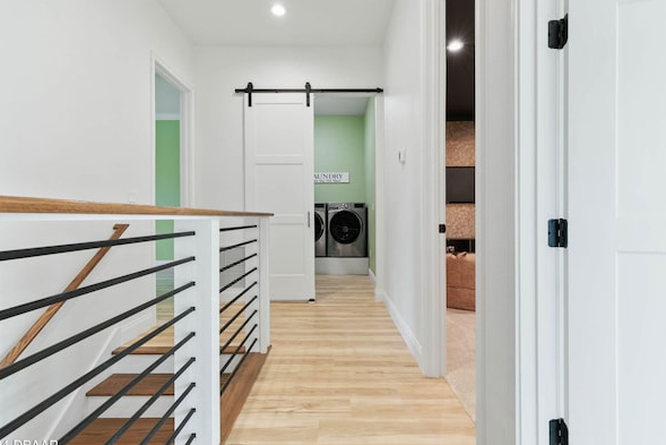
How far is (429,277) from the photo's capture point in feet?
7.14

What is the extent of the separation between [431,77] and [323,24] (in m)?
1.98

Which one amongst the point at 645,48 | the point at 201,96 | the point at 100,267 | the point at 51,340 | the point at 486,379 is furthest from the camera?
the point at 201,96

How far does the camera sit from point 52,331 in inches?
77.2

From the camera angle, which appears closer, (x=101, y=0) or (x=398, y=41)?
(x=101, y=0)

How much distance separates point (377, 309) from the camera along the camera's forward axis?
3.75 meters

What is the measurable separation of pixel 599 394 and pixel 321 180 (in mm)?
5446

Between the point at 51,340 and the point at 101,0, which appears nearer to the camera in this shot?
the point at 51,340

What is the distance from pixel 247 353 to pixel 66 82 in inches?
77.9

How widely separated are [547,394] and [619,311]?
325mm

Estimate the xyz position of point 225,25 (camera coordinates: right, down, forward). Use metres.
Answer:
(-1.12, -2.05, 3.67)

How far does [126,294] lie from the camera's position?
263 centimetres

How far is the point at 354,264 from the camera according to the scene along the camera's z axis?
5.79 meters

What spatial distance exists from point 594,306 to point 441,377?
1.34m

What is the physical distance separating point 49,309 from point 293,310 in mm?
2223

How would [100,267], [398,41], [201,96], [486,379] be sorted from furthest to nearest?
[201,96] > [398,41] > [100,267] > [486,379]

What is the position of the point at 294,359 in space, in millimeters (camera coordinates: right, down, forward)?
(-272, 965, 2468)

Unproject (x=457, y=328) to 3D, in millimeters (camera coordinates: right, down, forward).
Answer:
(1091, 933, 3090)

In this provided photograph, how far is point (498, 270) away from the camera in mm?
1268

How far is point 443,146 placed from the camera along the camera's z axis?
7.24ft

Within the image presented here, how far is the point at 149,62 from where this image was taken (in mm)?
3083

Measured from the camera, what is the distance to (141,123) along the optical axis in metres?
2.93
